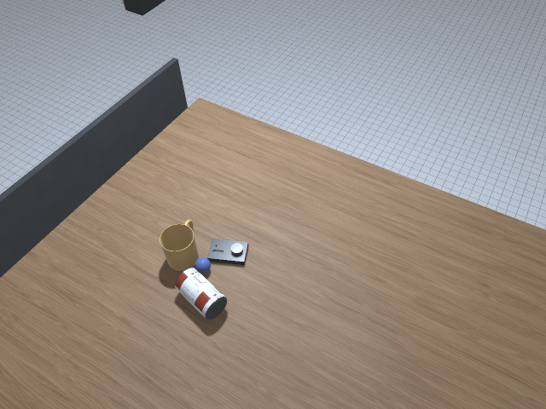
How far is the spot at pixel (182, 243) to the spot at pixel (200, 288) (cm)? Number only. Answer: 19.2
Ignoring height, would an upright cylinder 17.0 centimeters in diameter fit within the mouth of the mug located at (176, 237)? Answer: Nope
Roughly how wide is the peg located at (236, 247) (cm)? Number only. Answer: 3.1
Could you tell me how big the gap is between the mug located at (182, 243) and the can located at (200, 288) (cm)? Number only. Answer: 3.0
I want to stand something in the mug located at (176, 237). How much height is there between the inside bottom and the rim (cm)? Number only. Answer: 8.9
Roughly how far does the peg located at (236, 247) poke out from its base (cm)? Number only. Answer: 1.2
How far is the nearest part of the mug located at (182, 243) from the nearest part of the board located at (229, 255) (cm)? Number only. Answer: 2.7
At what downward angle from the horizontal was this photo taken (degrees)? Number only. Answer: 51
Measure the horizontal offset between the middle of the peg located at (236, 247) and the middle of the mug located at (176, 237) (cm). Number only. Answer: 14.2
